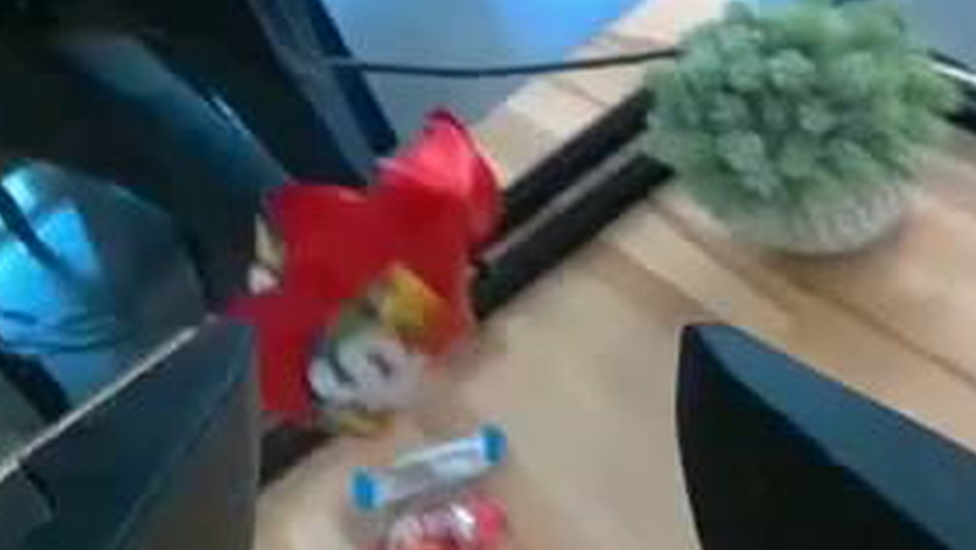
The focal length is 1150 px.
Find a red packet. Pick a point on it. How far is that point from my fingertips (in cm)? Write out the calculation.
Where the fingertips would meet: pixel (500, 388), depth ≈ 10.9 cm
Red packet: pixel (362, 306), depth ≈ 16.4 cm
Ahead = object depth - fingertip depth = 16.4 - 10.9 = 5.5 cm
Right of the fingertips ≈ -1.4 cm
Down from the fingertips ≈ -0.2 cm
Total distance = sqrt(ahead^2 + right^2 + down^2) = sqrt(5.5^2 + (-1.4)^2 + (-0.2)^2) = 5.7 cm
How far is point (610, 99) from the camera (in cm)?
82.3
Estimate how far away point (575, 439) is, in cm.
61.1
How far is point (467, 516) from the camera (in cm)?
57.7
